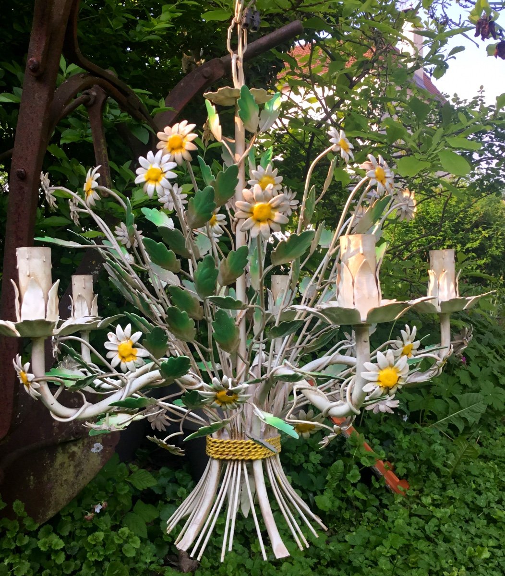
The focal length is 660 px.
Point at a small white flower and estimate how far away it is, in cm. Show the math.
Pixel: (155, 173)
Edge pixels: (149, 197), (161, 150)
Size in pixels = √((161 - 149)² + (197 - 150)²) = 49 px
True size ≈ 4.5 cm
Depth = focal length · true size / size in pixels = 660 · 4.5 / 49 = 60.6 cm
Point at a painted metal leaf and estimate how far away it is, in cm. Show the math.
Pixel: (248, 110)
Edge pixels: (243, 86), (253, 132)
Size in pixels = √((253 - 243)² + (132 - 86)²) = 47 px
True size ≈ 4.8 cm
Depth = focal length · true size / size in pixels = 660 · 4.8 / 47 = 67.4 cm
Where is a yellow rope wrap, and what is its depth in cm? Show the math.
Pixel: (240, 449)
Edge pixels: (205, 449), (280, 449)
Size in pixels = 280 - 205 = 75 px
True size ≈ 7.7 cm
Depth = focal length · true size / size in pixels = 660 · 7.7 / 75 = 67.8 cm
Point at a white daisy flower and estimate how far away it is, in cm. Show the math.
Pixel: (261, 210)
Edge pixels: (254, 184), (268, 238)
Size in pixels = √((268 - 254)² + (238 - 184)²) = 56 px
True size ≈ 4.8 cm
Depth = focal length · true size / size in pixels = 660 · 4.8 / 56 = 56.6 cm
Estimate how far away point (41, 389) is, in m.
0.59
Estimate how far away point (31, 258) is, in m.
0.58
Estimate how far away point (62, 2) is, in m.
0.72
